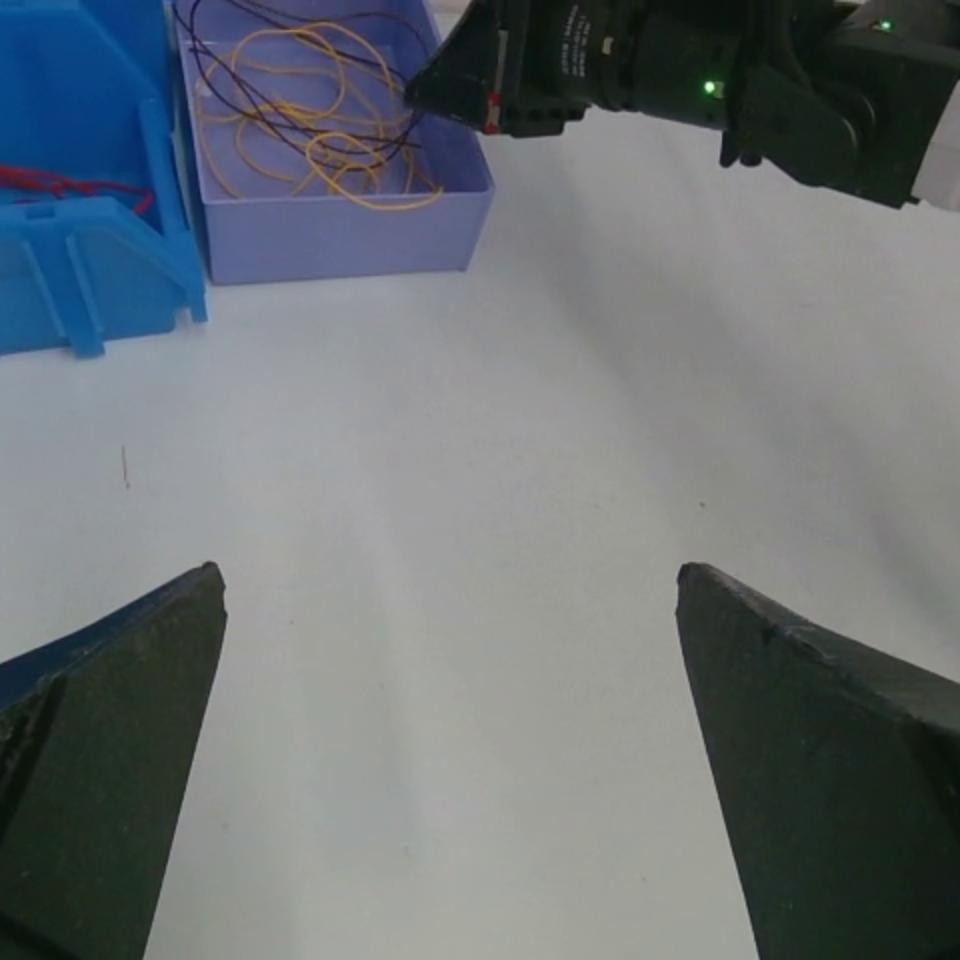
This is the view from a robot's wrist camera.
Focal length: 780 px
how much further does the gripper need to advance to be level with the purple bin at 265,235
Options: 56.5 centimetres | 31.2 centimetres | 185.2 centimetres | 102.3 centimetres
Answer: 31.2 centimetres
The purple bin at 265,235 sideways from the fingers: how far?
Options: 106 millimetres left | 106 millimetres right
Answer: 106 millimetres left
